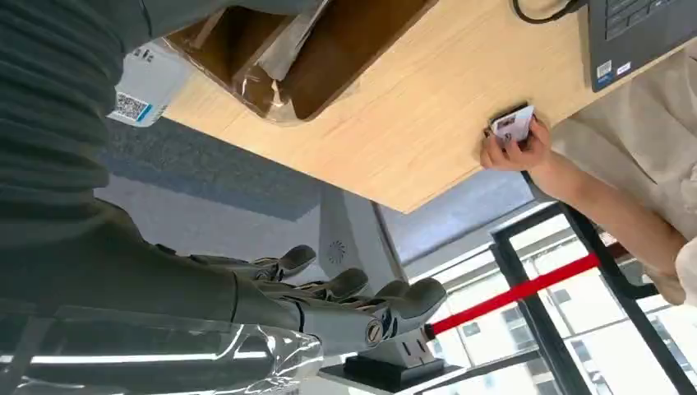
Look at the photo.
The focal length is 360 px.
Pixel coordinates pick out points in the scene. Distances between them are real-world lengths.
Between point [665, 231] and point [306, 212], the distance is 1.78 m.
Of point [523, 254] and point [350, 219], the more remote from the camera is point [523, 254].
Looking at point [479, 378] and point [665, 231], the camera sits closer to point [665, 231].
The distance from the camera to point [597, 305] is 3.04 m.
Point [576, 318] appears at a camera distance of 3.11 m.
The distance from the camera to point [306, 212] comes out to 2.22 m.
